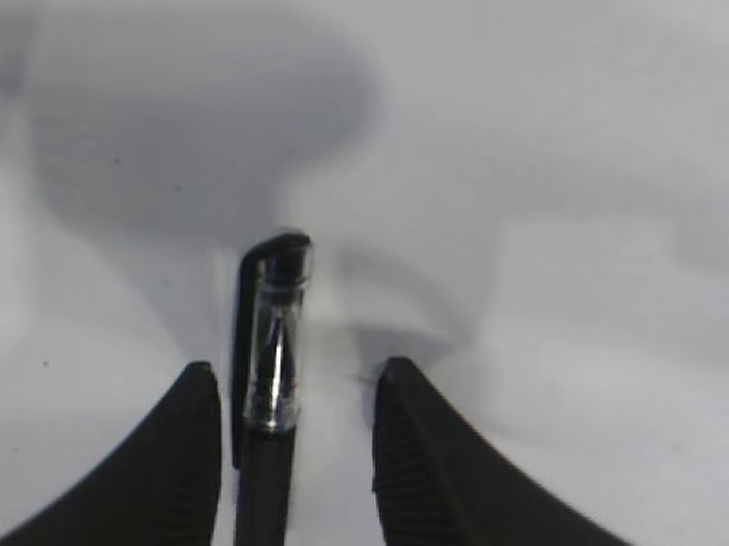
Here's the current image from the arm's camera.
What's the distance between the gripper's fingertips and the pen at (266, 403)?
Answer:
approx 0.6 cm
